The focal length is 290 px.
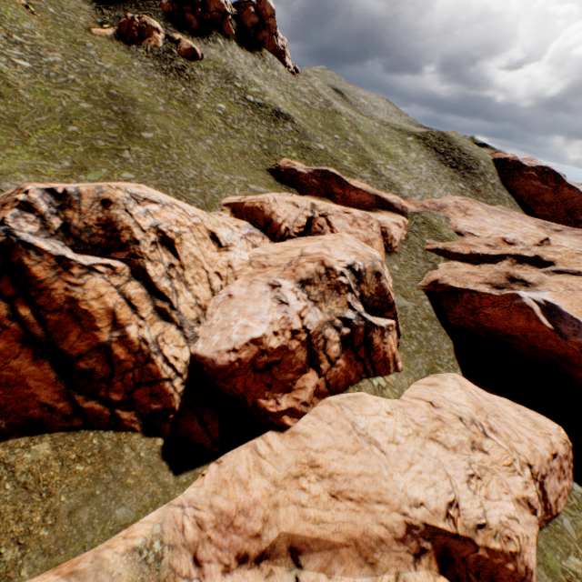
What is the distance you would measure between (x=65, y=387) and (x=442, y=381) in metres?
22.8

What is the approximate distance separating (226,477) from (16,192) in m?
17.3

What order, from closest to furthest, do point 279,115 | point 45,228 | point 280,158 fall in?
point 45,228
point 280,158
point 279,115

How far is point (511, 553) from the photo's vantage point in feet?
41.6

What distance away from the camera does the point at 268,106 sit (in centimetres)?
4319

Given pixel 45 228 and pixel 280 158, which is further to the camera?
pixel 280 158

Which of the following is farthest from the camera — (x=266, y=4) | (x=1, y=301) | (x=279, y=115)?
(x=266, y=4)

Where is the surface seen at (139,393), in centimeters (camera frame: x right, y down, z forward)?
(-732, 494, 1406)

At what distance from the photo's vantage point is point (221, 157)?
32.6 m

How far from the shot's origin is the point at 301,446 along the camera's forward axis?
14492 millimetres

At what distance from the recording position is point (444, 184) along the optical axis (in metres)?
49.3

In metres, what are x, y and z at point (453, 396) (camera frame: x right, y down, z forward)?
(10.64, 6.95, 19.08)

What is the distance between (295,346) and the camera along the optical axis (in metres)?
16.1

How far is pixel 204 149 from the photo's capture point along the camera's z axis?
105ft

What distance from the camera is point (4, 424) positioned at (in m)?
12.4

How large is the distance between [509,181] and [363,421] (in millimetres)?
64134

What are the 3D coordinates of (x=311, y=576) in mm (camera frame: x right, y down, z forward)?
(838, 11672, 11914)

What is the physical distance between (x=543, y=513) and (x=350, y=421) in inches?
531

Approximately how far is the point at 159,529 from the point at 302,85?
65.8 meters

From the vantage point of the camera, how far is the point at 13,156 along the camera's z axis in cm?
2223

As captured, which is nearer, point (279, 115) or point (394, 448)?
point (394, 448)

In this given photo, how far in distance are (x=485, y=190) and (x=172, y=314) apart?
58.0 meters

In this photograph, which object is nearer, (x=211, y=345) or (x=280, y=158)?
(x=211, y=345)
